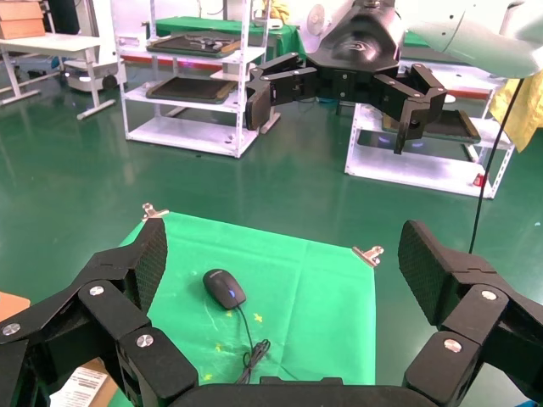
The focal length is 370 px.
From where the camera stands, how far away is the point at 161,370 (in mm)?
78

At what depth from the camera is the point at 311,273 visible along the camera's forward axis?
837mm

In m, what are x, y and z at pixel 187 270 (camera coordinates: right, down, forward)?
(-0.188, 0.151, 0.818)

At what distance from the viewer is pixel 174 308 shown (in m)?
0.726

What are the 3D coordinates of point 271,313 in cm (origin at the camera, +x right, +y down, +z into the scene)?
(0.1, 21.9, 73.1)

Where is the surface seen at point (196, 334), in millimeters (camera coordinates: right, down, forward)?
(-139, 243, 676)

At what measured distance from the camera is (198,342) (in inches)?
25.97

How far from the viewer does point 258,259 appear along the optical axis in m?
0.863

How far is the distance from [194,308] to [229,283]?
8.4 centimetres

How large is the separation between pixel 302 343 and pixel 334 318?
9.4 centimetres

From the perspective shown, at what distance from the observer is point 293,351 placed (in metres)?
0.658

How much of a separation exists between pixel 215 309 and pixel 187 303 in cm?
5.8

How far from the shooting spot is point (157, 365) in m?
0.079

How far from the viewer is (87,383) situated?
1.843 ft

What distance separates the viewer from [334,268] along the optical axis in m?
0.857
